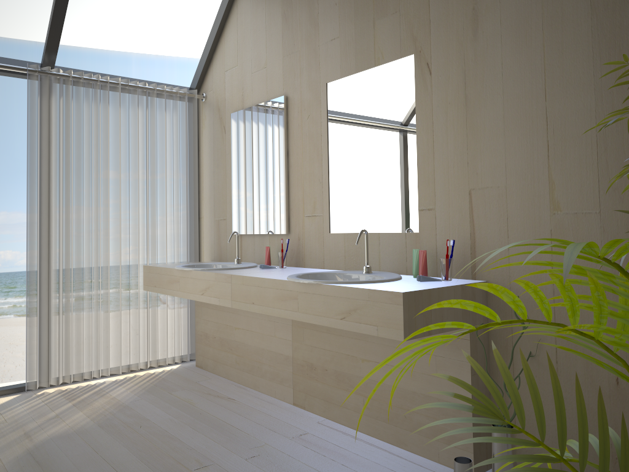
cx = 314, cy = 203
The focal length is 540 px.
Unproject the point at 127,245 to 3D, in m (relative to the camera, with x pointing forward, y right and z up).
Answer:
(3.83, -1.32, -0.30)

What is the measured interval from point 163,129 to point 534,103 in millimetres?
2758

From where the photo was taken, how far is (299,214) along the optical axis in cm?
331

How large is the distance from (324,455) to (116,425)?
116 cm

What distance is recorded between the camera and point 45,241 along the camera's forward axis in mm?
3513

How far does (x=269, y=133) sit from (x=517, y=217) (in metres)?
1.81

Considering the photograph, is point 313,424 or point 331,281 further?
point 313,424

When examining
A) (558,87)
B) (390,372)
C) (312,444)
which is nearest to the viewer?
(390,372)

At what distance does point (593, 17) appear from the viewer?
198cm

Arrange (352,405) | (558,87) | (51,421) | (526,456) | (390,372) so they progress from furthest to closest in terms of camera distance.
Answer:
(51,421)
(352,405)
(558,87)
(526,456)
(390,372)

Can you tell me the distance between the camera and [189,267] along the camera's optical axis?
3601 millimetres

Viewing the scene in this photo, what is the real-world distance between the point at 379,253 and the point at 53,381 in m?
2.32

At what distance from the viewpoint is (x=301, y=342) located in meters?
3.06

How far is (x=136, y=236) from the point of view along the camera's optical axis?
3887mm

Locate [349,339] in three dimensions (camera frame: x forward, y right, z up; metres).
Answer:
(2.76, 0.18, -0.69)

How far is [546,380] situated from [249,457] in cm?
131

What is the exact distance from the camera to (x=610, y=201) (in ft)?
6.30

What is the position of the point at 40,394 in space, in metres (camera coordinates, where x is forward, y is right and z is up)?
(3.41, -1.72, -1.20)

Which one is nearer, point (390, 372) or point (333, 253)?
point (390, 372)

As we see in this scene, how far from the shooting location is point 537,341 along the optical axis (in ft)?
6.96

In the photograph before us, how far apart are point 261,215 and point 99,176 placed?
1.16 meters

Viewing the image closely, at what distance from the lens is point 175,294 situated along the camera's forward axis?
11.2ft

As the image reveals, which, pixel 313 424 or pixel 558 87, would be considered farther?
pixel 313 424
